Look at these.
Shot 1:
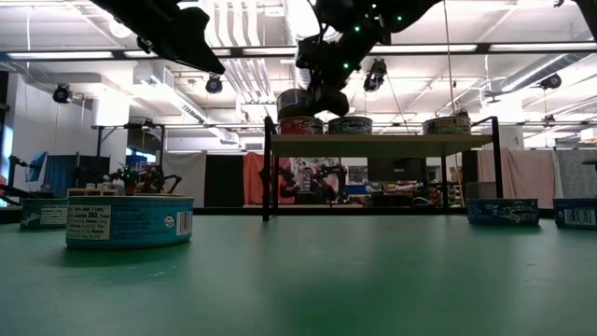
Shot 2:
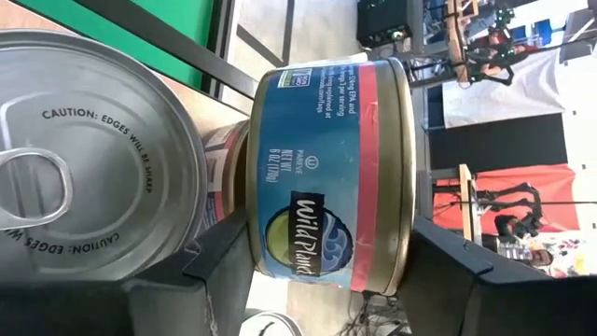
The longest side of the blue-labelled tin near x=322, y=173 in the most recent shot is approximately 69 millimeters.
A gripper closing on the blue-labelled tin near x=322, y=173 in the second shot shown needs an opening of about 46 millimeters.
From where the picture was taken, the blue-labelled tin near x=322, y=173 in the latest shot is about 82 millimeters away.
